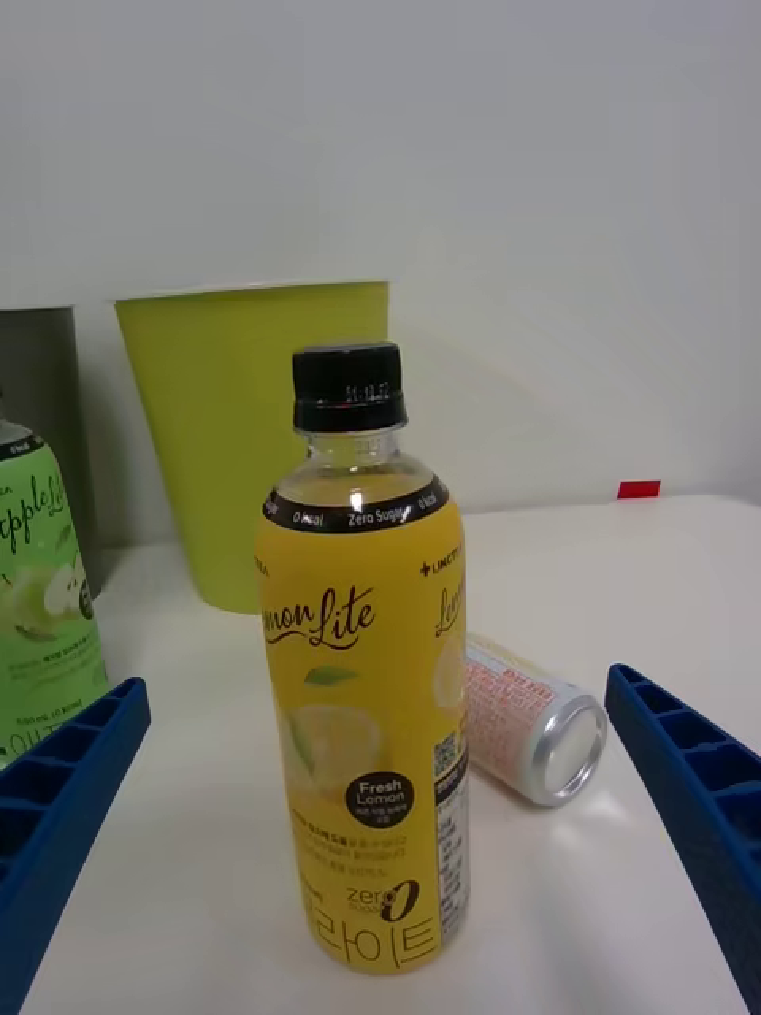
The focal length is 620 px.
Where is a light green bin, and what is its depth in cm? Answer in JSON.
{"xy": [252, 430], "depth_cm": 40.5}
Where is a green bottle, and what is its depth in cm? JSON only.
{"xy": [46, 587], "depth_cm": 29.8}
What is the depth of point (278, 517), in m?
0.169
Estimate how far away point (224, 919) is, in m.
0.237
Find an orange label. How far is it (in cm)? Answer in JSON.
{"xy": [523, 723], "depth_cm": 26.3}
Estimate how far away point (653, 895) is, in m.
0.235
